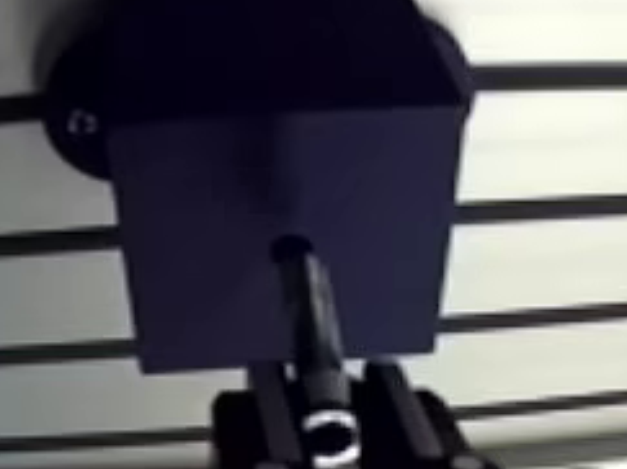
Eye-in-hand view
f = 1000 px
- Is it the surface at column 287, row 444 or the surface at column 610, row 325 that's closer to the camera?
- The surface at column 287, row 444.
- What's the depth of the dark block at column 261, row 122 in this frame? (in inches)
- About 7.9 inches.
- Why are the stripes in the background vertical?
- They are not vertical; they run roughly horizontally.
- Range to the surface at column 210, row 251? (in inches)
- About 8.6 inches.
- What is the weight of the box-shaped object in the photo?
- The weight of the box-shaped object cannot be determined from this photo.
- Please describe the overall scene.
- A dark blue, box-shaped object with a hole in its front face occupies the middle of the view, with dark rounded shapes on either side of it. A dark rod extends from near the hole towards black gripper parts at the bottom edge. The background is pale and crossed by dark, roughly horizontal stripes.
